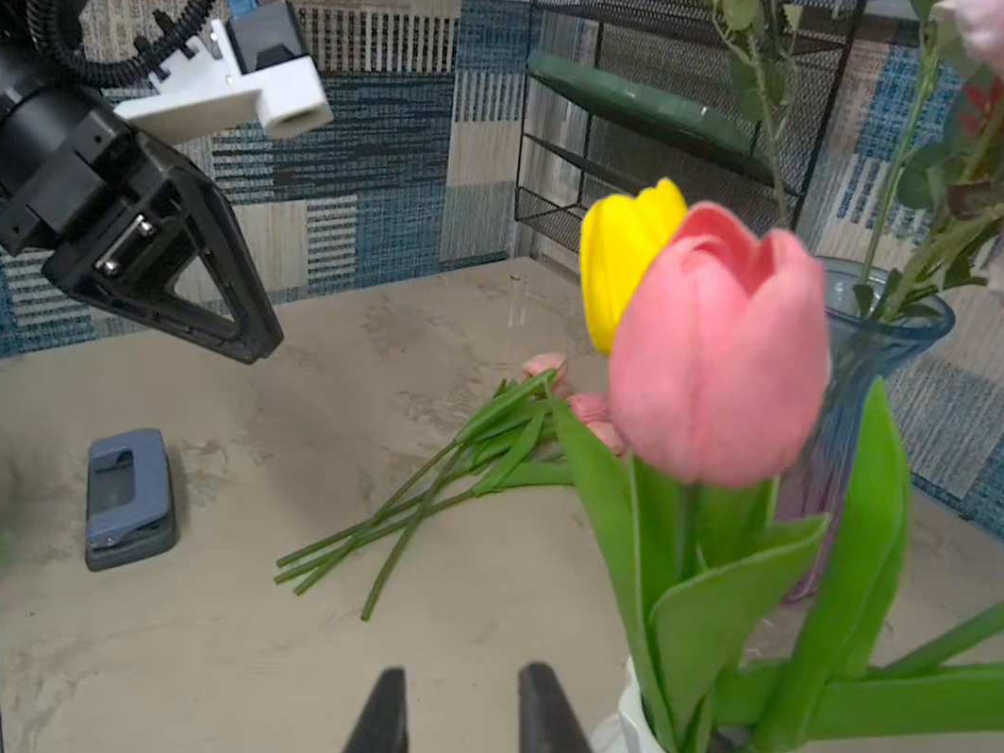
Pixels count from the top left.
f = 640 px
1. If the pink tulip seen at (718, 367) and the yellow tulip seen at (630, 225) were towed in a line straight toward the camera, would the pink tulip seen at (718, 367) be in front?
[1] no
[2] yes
2
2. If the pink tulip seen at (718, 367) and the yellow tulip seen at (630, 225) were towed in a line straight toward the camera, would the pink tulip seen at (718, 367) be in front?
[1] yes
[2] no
1
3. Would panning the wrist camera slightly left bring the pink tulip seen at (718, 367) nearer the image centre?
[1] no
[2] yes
1
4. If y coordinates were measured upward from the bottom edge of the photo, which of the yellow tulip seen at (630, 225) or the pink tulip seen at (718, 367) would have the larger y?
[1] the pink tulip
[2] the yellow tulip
2
